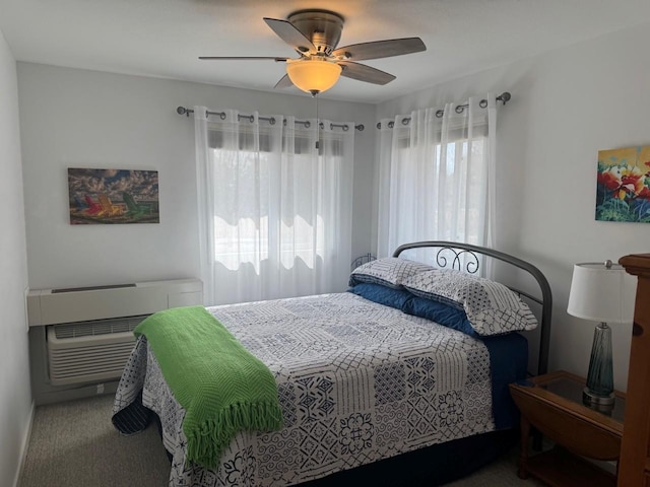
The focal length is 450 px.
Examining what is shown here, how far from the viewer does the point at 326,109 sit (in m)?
4.38

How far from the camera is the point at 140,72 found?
351 centimetres

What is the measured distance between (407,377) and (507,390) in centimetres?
67

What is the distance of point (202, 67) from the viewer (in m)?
3.35

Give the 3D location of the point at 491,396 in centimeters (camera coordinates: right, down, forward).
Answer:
(92, 85, 253)

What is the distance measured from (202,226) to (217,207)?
0.21 meters

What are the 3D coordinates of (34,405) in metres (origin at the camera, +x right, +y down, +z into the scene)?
(-2.13, 1.19, 3.32)

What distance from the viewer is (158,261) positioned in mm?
3787

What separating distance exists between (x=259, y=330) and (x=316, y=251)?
1689 mm

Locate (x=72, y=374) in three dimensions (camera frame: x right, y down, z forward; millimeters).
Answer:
(-1854, 966, 3338)

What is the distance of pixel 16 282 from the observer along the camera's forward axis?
2764 millimetres

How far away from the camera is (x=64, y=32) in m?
2.66

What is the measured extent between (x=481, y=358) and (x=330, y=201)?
89.4 inches

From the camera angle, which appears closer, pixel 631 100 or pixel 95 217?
pixel 631 100

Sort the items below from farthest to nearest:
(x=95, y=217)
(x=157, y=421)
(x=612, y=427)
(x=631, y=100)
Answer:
1. (x=95, y=217)
2. (x=157, y=421)
3. (x=631, y=100)
4. (x=612, y=427)

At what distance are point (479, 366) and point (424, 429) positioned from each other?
1.58 feet

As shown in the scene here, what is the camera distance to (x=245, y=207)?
3.97 meters

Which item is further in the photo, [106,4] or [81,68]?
[81,68]

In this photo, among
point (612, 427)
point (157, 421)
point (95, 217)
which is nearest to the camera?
point (612, 427)

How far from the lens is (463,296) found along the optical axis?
8.91 feet

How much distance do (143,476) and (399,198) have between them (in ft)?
9.52

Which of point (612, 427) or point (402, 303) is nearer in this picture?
point (612, 427)

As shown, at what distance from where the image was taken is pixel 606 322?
219cm
